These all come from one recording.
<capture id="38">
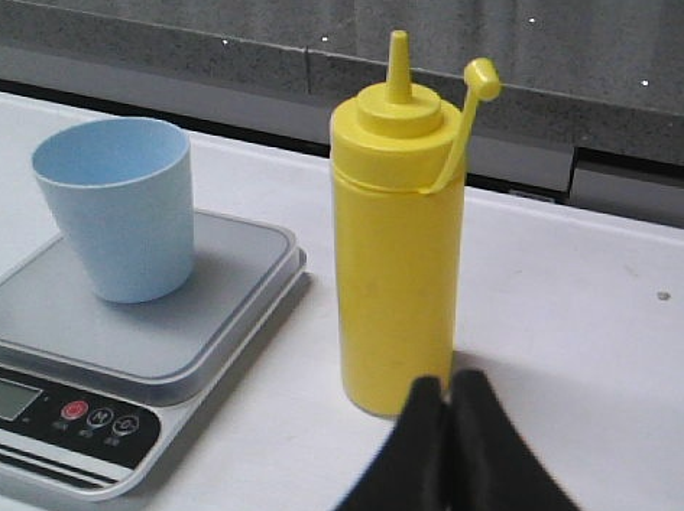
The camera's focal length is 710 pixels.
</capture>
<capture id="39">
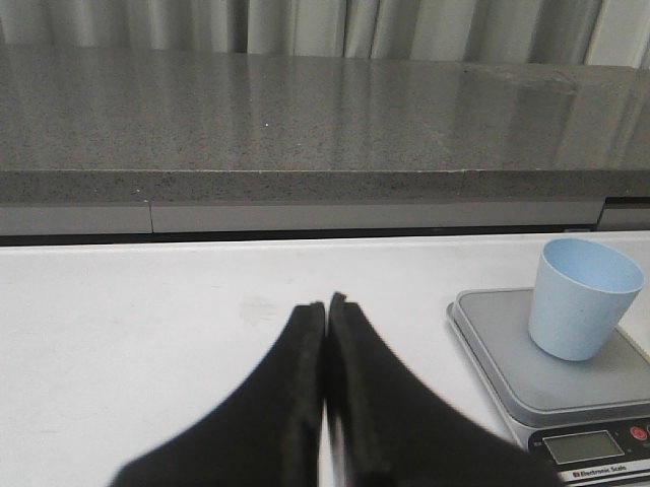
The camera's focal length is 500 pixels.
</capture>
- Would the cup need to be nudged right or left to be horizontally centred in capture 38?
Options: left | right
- right
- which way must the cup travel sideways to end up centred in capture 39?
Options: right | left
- left
